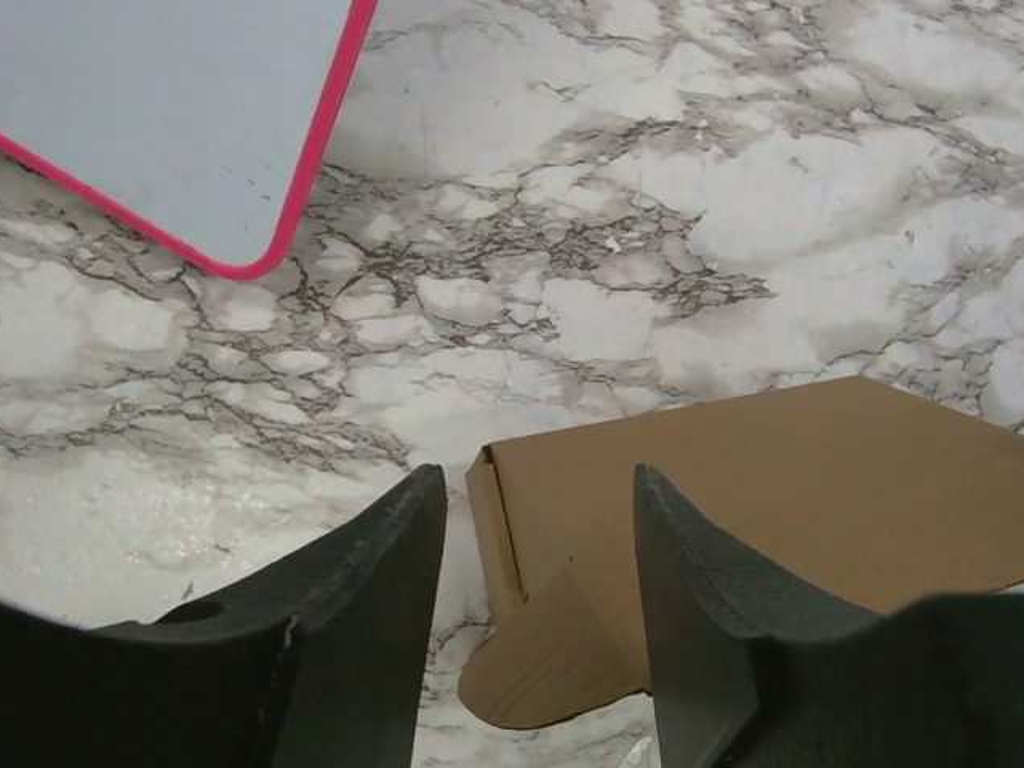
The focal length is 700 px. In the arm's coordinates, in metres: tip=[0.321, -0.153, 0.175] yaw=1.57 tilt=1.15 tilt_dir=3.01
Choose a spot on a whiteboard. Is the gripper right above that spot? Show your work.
Whiteboard: at (162, 100)
Spot straight below the gripper: (450, 529)
Offset right in the image ≈ -0.112 m
Offset up in the image ≈ 0.138 m
Image right, in the arm's axes = (cos(yaw), sin(yaw)) = (cos(1.57), sin(1.57)) = (0.001, 1.000)
Image up, in the arm's axes = (-sin(yaw), cos(yaw)) = (-1.000, 0.001)
Move = offset right × image right + offset up × image up = -0.112 × (0.001, 1.000) + 0.138 × (-1.000, 0.001) = (-0.138, -0.112) m
Target = tip + move = (0.321, -0.153) + (-0.138, -0.112) = (0.183, -0.265) m
Length of the move = √((-0.138)² + (-0.112)²) = 0.178 m
Lined up (within 0.02 m)? 0.178 ≥ 0.02, so no
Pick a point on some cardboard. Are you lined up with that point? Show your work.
Cardboard: at (901, 503)
Spot straight below the gripper: (450, 529)
Offset right in the image ≈ 0.121 m
Offset up in the image ≈ 0.000 m
Image right, in the arm's axes = (cos(yaw), sin(yaw)) = (cos(1.57), sin(1.57)) = (0.001, 1.000)
Image up, in the arm's axes = (-sin(yaw), cos(yaw)) = (-1.000, 0.001)
Move = offset right × image right + offset up × image up = 0.121 × (0.001, 1.000) + 0.000 × (-1.000, 0.001) = (0.000, 0.121) m
Target = tip + move = (0.321, -0.153) + (0.000, 0.121) = (0.321, -0.032) m
Length of the move = √(0.000² + 0.121²) = 0.121 m
Lined up (within 0.02 m)? 0.121 ≥ 0.02, so no
